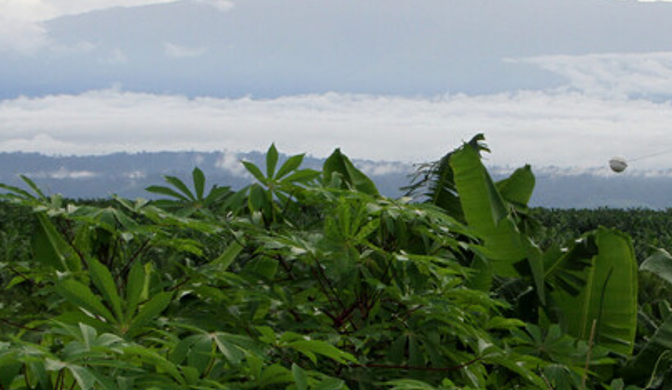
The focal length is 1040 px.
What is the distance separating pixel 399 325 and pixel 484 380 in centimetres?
36

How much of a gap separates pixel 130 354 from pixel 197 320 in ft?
2.28

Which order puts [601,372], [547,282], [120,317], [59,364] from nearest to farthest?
[59,364] → [120,317] → [601,372] → [547,282]

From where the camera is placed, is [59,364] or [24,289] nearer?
[59,364]

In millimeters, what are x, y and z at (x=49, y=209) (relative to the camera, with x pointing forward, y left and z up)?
(3892, 1039, -52)

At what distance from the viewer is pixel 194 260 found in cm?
461

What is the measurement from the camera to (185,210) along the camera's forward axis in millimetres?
4026

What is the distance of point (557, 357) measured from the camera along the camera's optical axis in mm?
3917

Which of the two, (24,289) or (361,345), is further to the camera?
(24,289)

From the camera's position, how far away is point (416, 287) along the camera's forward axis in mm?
3692

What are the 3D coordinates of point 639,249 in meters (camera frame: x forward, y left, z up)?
(12.43, -3.71, -0.67)

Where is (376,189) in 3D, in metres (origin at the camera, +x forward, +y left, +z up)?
(5.67, -0.22, 0.03)

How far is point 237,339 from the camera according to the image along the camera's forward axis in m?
2.85

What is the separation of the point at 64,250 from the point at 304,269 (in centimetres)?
149

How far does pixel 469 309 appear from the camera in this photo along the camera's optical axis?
3.66 metres

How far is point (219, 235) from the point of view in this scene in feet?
12.8

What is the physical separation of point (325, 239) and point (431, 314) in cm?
50

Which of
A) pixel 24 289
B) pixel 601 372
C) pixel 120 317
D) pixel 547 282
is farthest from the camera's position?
pixel 24 289

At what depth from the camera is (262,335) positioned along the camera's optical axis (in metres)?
3.03

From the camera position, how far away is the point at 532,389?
3.42m

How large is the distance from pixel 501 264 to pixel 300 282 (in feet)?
9.86

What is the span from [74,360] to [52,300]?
1413 mm
